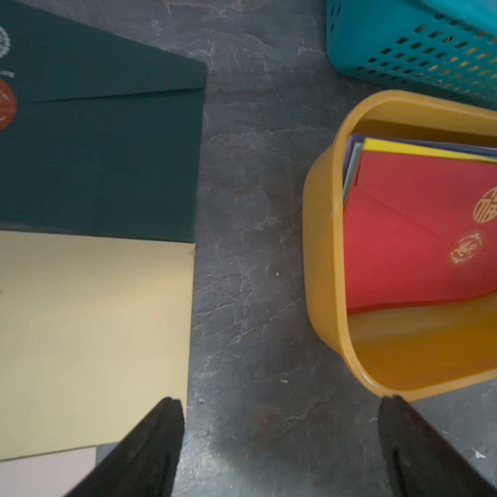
Approaching the red envelope @ (446, 223) to sweep it over to the yellow envelope @ (38, 330): come at it from the right or left, in camera terms?
(1) right
(2) left
Answer: 1
In a coordinate system for this image where y increases upward, would the yellow envelope @ (38, 330) get a lower y value than the dark green envelope @ (90, 164)?
(1) yes
(2) no
Answer: 1
If a vertical line swept across the image from right to left, which would it hit last: the red envelope @ (446, 223) or the dark green envelope @ (90, 164)?
(1) the red envelope
(2) the dark green envelope
Answer: 2
Which side of the dark green envelope @ (90, 164) do I nudge, left or right, so it ends up closer to the middle of the image?
(1) left
(2) right
Answer: 1
